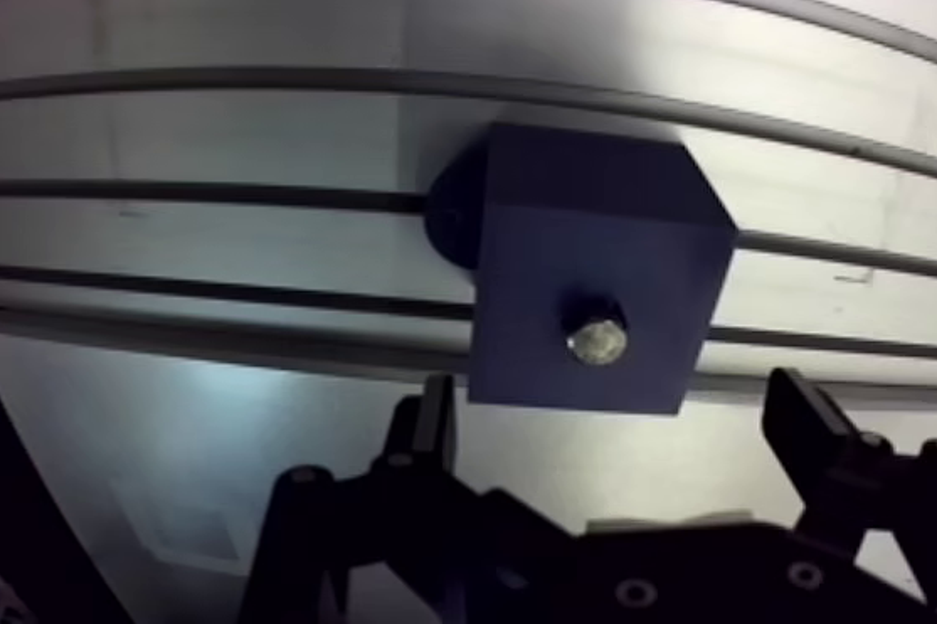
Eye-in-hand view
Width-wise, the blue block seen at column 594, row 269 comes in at 7.3 cm.
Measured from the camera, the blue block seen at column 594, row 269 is 18.6 cm away.
